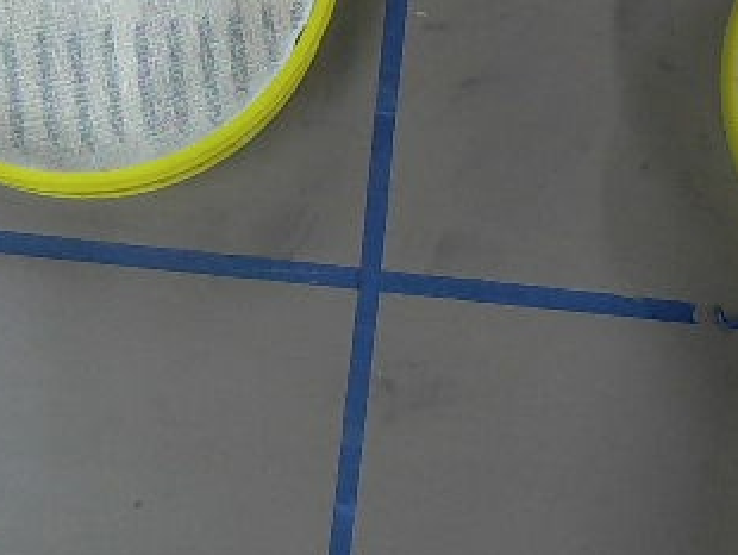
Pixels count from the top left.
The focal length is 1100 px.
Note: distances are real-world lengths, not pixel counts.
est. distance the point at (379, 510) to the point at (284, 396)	3 inches.
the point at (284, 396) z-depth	20 inches.
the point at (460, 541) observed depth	20 inches.
